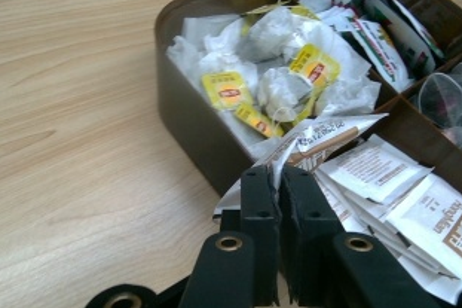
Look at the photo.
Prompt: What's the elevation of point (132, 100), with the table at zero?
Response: Measured up from the table, point (132, 100) is at 0.000 meters.

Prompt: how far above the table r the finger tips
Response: The fingertips are 0.090 meters off the table.

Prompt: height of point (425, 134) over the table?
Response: Point (425, 134) is 0.042 meters above the table.

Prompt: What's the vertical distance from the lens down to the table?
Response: The lens's height over the table is 0.188 meters.

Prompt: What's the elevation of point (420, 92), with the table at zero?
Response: Measured up from the table, point (420, 92) is at 0.042 meters.

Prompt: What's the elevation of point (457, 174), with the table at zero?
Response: Point (457, 174) is 0.037 meters above the table.

